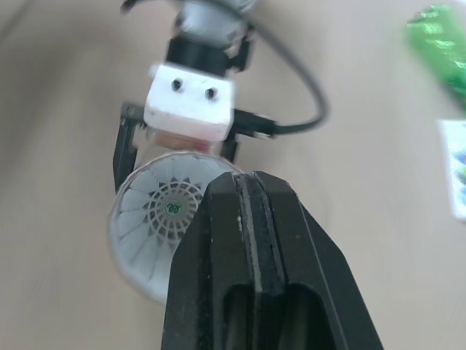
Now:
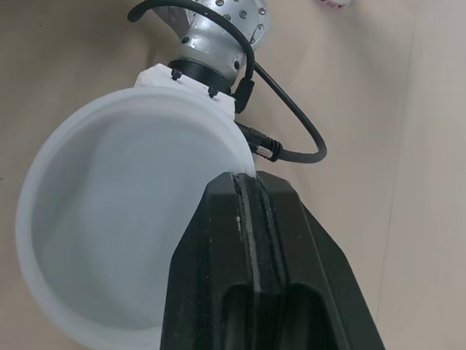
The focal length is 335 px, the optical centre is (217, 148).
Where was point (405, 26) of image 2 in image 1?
[309, 11]
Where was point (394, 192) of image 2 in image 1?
[318, 158]
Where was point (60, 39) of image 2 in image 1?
out of view
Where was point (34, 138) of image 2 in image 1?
out of view
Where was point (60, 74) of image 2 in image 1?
out of view
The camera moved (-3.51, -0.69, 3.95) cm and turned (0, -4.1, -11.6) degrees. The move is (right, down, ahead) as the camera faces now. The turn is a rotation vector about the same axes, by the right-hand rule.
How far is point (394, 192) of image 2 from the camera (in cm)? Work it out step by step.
Match in image 1: (318, 158)
Lens distortion: small
With the camera's turn undone = (318, 158) rotated by (0, 4.1, 11.6) degrees = (340, 181)
Disparity in x = 340 − 394 = -54 px
Pixels from centre = 340 − 217 = 123 px
Depth = (focal length × move right − pixels from centre × move ahead) / disparity = (335 × (-3.51) − 123 × 3.95) / (-54) = (-1175.85 − 485.85) / (-54) = -1661.7 / (-54) = 30.8 cm
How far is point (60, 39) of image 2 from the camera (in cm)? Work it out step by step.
Match in image 1: out of view, so can't triangulate
Depth ≈ 24.8 cm
